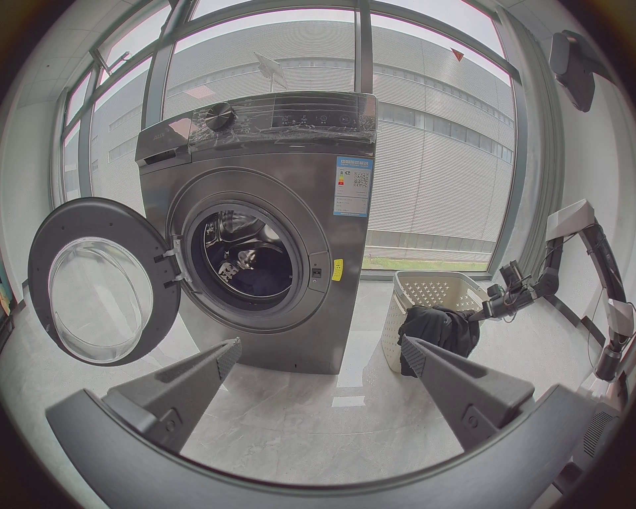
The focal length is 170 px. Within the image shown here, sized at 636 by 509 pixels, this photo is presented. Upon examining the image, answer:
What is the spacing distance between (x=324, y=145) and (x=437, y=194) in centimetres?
113.2

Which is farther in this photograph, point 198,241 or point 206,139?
point 198,241

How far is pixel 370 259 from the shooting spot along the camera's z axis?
1210 millimetres

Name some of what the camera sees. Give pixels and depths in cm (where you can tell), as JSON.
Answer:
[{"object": "clothes", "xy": [437, 328], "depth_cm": 39.6}, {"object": "drum", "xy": [242, 258]}, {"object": "grey washing machine", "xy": [264, 199], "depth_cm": 32.7}]

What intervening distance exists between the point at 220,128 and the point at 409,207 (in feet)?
3.74

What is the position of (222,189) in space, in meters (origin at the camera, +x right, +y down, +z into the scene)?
(-0.198, -0.136, 0.319)

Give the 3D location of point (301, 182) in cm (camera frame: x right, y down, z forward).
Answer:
(-2.8, -13.1, 30.0)

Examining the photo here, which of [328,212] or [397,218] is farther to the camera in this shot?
[397,218]

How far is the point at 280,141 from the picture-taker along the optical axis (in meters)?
0.27

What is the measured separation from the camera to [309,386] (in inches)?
20.88

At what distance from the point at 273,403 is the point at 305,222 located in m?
0.60

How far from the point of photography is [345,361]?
630 millimetres

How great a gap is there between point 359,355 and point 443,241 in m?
1.11

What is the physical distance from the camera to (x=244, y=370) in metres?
0.56

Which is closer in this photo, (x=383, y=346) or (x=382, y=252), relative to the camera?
(x=383, y=346)

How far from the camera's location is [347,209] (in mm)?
316

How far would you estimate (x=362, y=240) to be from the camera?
34.0 centimetres

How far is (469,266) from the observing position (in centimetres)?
123.1
